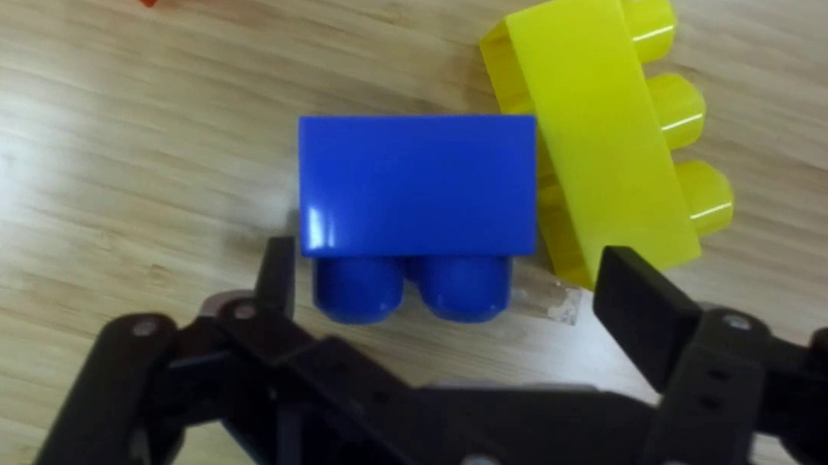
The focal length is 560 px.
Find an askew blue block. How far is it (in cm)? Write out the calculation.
Pixel: (415, 181)
Edge pixels: (301, 220), (535, 217)
Apparent size = √((535 − 301)² + (220 − 217)²) = 234 px
Real size ≈ 6.5 cm
Depth = focal length × real size / apparent size = 560 × 6.5 / 234 = 15.6 cm
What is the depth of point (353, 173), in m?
0.156
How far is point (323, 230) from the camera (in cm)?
15.6
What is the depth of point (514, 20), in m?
0.181
